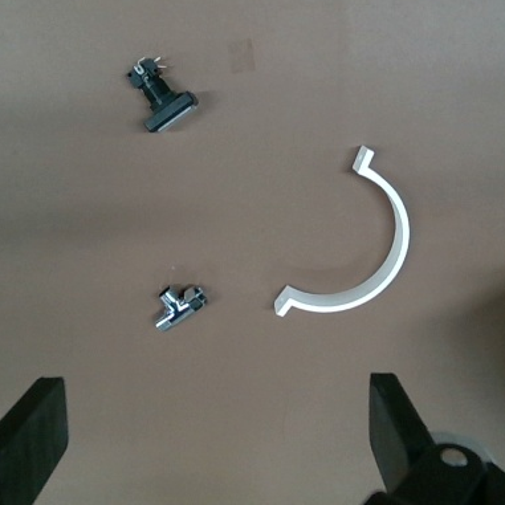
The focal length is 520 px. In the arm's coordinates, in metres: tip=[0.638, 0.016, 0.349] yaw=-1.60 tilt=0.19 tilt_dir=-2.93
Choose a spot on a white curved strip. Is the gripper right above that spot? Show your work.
White curved strip: pixel (292, 298)
Going straight down, the gripper lands at: (225, 157)
Gap right in the picture ≈ 0.065 m
Gap up in the picture ≈ -0.151 m
Picture right, in the arm's axes = (cos(yaw), sin(yaw)) = (cos(-1.60), sin(-1.60)) = (-0.029, -1.000)
Picture up, in the arm's axes = (-sin(yaw), cos(yaw)) = (1.000, -0.029)
Move = gap right * picture right + gap up * picture up = 0.065 * (-0.029, -1.000) + (-0.151) * (1.000, -0.029) = (-0.153, -0.061) m
Goal = tip + move = (0.638, 0.016) + (-0.153, -0.061) = (0.485, -0.045) m
Distance to move = sqrt((-0.153)^2 + (-0.061)^2) = 0.165 m
Lined up (within 0.02 m)? 0.165 >= 0.02, so no
